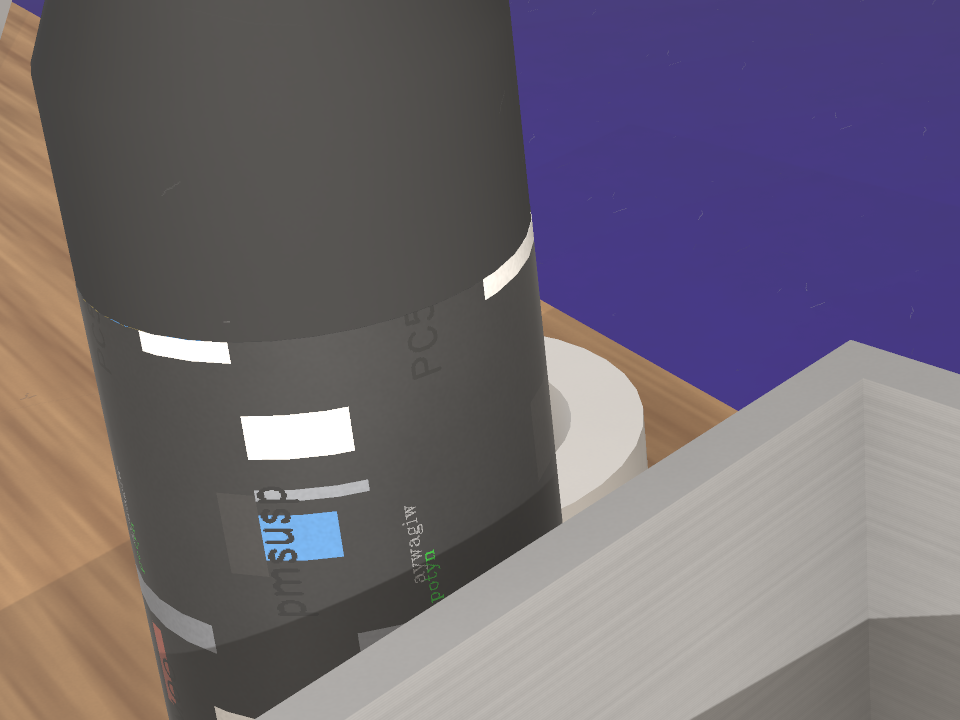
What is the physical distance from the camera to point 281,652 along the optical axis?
34.0cm

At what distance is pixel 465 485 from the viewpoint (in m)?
0.333

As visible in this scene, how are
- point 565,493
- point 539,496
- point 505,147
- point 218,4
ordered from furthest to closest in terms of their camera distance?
1. point 565,493
2. point 539,496
3. point 505,147
4. point 218,4

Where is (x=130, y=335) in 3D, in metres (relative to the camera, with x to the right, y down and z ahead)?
(-0.054, -0.004, 0.322)

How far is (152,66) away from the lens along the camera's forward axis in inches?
11.73

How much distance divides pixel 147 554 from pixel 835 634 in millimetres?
119

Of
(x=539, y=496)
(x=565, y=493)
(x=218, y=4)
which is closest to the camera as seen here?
(x=218, y=4)

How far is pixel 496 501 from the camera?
340mm

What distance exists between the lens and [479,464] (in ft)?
1.096

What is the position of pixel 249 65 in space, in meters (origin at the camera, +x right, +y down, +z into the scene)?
(-0.033, -0.042, 0.295)

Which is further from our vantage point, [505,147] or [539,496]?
[539,496]

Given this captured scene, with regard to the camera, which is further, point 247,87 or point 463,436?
point 463,436

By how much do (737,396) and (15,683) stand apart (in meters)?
1.366

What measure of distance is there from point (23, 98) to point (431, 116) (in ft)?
1.999

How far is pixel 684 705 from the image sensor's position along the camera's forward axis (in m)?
0.334

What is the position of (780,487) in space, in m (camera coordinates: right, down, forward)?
(0.049, 0.021, 0.336)

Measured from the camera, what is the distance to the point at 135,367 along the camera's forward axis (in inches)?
12.80

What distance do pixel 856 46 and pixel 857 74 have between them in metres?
0.098

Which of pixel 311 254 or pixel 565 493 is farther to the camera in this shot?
pixel 565 493

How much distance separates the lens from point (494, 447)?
1.102ft

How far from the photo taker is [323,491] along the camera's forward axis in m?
0.324

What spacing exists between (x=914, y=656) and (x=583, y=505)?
0.152m

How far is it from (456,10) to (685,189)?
194.6 cm
